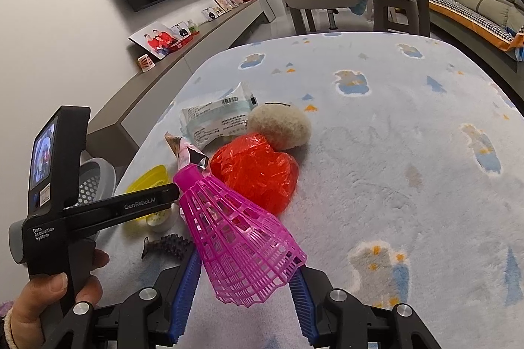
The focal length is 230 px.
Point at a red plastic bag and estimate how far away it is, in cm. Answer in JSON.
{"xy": [263, 174], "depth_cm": 15.4}
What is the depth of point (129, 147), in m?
0.743
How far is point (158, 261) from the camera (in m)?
0.213
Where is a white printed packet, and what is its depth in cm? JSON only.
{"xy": [223, 117], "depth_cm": 26.0}
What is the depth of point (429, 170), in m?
0.170
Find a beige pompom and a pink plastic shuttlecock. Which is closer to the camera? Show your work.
Beige pompom: at (283, 125), depth ≈ 19.3 cm
Pink plastic shuttlecock: at (250, 256), depth ≈ 9.7 cm
Depths: 9.7 < 19.3
Closer to the camera: pink plastic shuttlecock
